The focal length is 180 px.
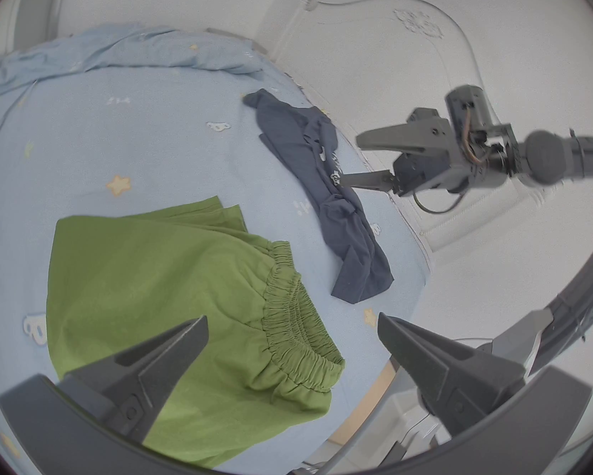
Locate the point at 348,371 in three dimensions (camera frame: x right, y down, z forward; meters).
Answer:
(0.080, 0.205, 0.241)

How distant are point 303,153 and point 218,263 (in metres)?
0.352

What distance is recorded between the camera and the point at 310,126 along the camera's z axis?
530 mm

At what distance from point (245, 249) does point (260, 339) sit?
10.0cm

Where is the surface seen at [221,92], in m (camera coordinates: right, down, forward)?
(-0.209, -0.402, 0.405)

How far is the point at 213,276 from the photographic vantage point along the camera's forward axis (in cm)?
18.4

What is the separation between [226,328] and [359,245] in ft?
0.847

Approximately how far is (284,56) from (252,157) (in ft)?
3.250

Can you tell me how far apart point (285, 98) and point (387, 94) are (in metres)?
0.389

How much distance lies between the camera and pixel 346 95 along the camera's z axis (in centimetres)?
64.6

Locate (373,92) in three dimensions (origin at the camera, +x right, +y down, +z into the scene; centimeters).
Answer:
(30.3, -55.8, 56.4)

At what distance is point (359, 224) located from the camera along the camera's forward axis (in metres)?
0.370

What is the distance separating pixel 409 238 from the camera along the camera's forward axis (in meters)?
0.548

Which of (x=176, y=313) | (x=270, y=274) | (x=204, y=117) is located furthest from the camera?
(x=204, y=117)

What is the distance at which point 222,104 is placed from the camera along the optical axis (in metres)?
0.382

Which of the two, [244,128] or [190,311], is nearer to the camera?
[190,311]

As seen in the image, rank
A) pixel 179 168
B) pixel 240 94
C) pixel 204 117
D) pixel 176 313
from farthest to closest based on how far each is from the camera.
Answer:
pixel 240 94, pixel 204 117, pixel 179 168, pixel 176 313

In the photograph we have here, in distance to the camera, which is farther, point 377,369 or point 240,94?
point 240,94

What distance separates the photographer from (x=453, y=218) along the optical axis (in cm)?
50.4

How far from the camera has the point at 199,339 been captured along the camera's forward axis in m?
0.081

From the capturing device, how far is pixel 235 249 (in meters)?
0.200

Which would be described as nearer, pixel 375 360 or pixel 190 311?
pixel 190 311

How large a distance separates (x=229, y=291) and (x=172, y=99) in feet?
1.422
